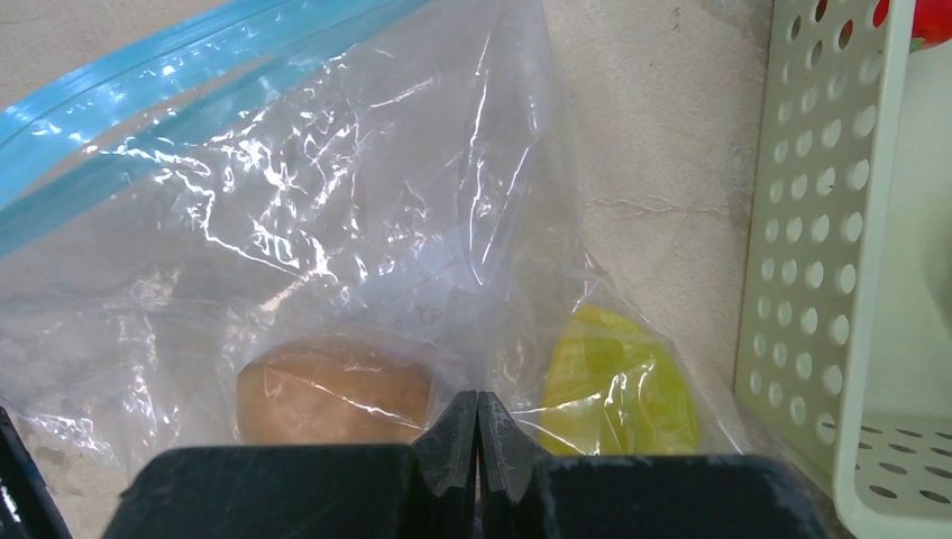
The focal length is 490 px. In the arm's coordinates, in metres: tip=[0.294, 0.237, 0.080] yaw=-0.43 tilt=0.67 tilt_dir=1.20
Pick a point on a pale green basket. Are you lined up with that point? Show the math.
Pale green basket: pixel (844, 348)
Spot straight below the gripper: (484, 349)
Gap right in the image ≈ 0.104 m
Gap up in the image ≈ 0.016 m
Image right, in the arm's axes = (cos(yaw), sin(yaw)) = (cos(-0.43), sin(-0.43)) = (0.909, -0.417)
Image up, in the arm's axes = (-sin(yaw), cos(yaw)) = (0.417, 0.909)
Move = gap right × image right + gap up × image up = 0.104 × (0.909, -0.417) + 0.016 × (0.417, 0.909) = (0.101, -0.029) m
Target = tip + move = (0.294, 0.237) + (0.101, -0.029) = (0.395, 0.208) m
Length of the move = √(0.101² + (-0.029)²) = 0.105 m
Lined up (within 0.02 m)? 0.105 ≥ 0.02, so no
